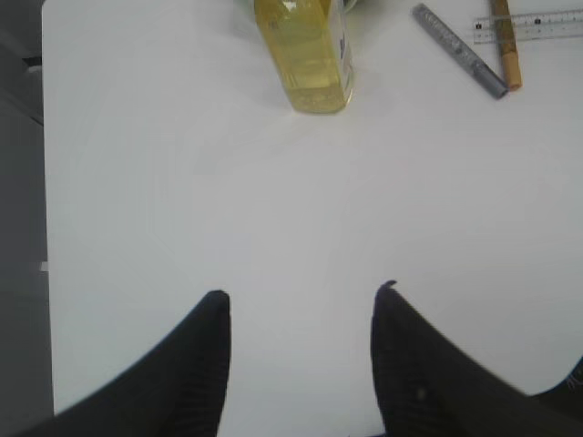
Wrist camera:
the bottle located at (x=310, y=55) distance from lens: 36 centimetres.
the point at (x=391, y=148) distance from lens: 41 centimetres.
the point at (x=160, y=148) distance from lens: 47 centimetres.
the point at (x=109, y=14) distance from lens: 56 centimetres.
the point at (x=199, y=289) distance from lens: 41 centimetres.
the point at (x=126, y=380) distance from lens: 8 centimetres.
